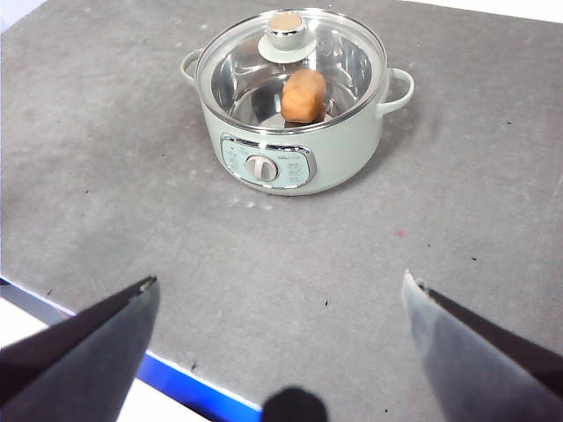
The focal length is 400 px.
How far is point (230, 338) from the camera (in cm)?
44.6
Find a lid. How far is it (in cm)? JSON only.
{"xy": [244, 66], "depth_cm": 56.2}
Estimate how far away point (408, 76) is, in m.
0.481
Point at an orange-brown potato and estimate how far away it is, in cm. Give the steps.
Pixel: (303, 92)
Opposite edges: (281, 96), (324, 96)
Apparent size = 324 − 281 = 43 px
True size ≈ 5.8 cm
Distance from the camera = focal length × true size / apparent size = 400 × 5.8 / 43 = 54.0 cm
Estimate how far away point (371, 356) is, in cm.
42.2
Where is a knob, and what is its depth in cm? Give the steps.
Pixel: (260, 166)
Opposite edges: (245, 163), (276, 173)
Apparent size = √((276 − 245)² + (173 − 163)²) = 33 px
True size ≈ 3.9 cm
Distance from the camera = focal length × true size / apparent size = 400 × 3.9 / 33 = 47.3 cm
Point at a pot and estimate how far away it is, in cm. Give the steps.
Pixel: (280, 157)
Opposite edges: (214, 150), (382, 44)
Apparent size = √((382 − 214)² + (150 − 44)²) = 199 px
True size ≈ 24.8 cm
Distance from the camera = focal length × true size / apparent size = 400 × 24.8 / 199 = 49.8 cm
